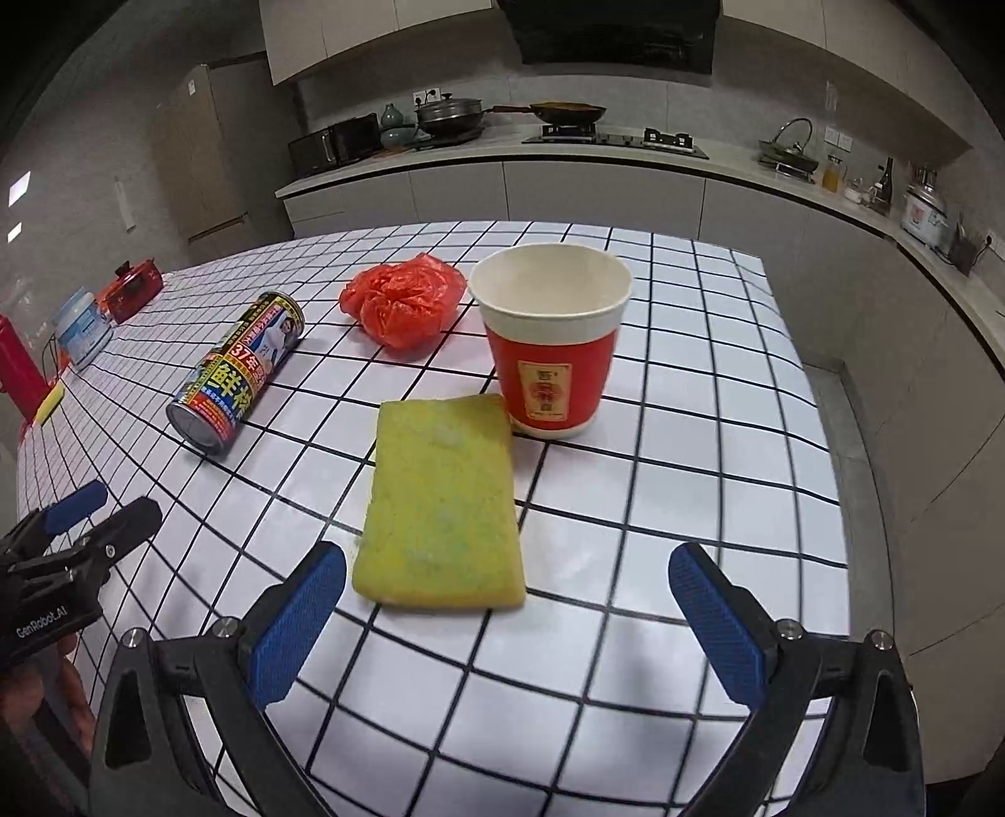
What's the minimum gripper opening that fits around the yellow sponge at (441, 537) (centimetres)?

Roughly 6.1 cm.

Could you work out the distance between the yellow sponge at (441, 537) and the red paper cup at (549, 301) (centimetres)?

~12.1 cm

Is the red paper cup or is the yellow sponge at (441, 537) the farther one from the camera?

Looks like the red paper cup.

